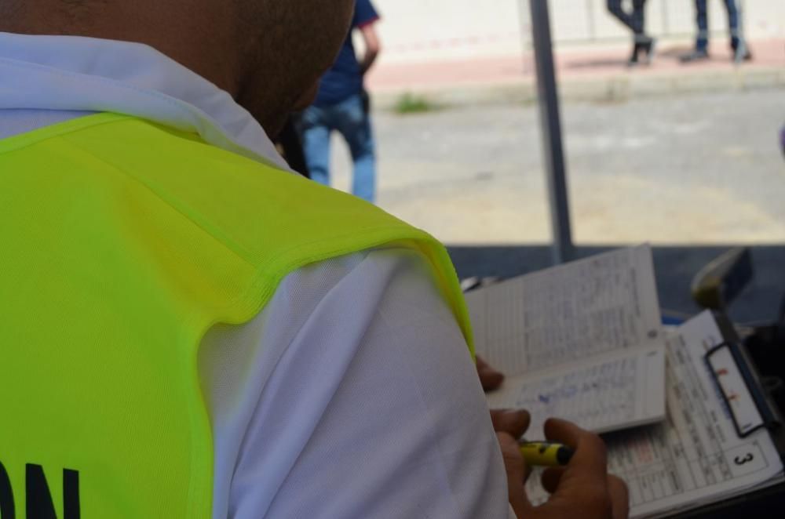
[request] Could you tell me whether the open notebook would fit into a gap 0.67 ft wide? Answer yes or no.
[reply] yes
